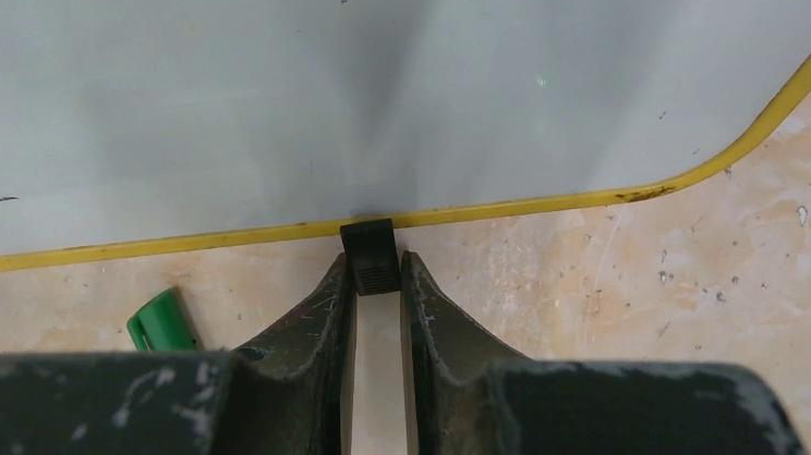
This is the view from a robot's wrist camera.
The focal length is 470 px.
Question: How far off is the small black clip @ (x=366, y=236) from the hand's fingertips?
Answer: The fingertips are 1.1 inches from the small black clip @ (x=366, y=236).

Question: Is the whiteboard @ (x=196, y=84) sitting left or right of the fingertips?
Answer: The answer is left.

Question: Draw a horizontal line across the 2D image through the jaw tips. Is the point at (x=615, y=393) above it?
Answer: No.

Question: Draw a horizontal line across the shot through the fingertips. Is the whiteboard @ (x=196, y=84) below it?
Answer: No.

